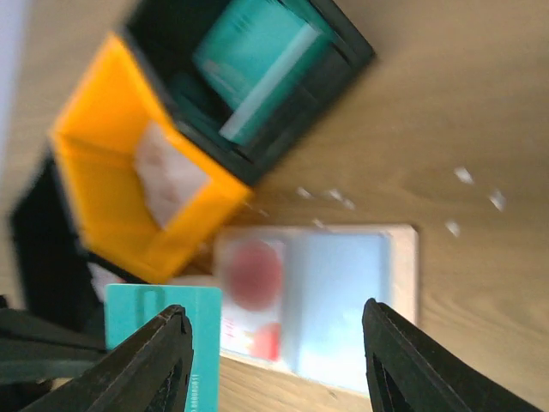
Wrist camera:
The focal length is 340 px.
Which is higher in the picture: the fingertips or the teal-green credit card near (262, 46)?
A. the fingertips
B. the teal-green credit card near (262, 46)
B
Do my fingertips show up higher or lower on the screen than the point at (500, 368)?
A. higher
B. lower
A
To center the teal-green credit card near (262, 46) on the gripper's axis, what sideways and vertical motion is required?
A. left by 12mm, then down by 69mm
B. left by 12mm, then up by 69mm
B
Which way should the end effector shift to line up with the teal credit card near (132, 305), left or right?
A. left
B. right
A
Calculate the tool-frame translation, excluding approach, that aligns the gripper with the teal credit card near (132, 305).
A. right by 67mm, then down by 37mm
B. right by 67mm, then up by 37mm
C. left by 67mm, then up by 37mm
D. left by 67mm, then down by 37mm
D
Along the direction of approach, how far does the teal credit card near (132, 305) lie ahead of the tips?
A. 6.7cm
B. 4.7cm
B
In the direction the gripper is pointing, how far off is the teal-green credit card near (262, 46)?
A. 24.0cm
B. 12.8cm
A
